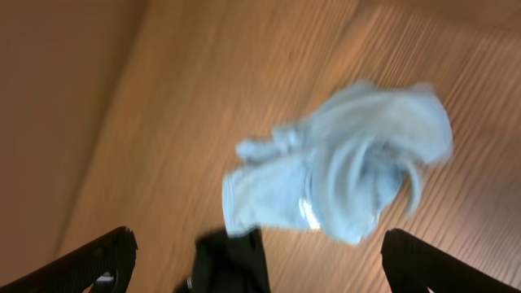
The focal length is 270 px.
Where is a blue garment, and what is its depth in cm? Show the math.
Position in the image: (317, 179)
Edge pixels: (226, 230), (447, 115)
Size in pixels = sqrt((447 - 226)**2 + (230 - 115)**2) = 249 px
Actual size ~ 35.1 cm
Depth = focal length * actual size / size in pixels = 270 * 35.1 / 249 = 38.1 cm
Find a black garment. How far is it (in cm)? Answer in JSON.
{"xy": [230, 269], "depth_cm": 42.0}
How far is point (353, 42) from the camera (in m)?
0.388
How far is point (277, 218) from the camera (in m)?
0.400
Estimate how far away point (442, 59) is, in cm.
35.1
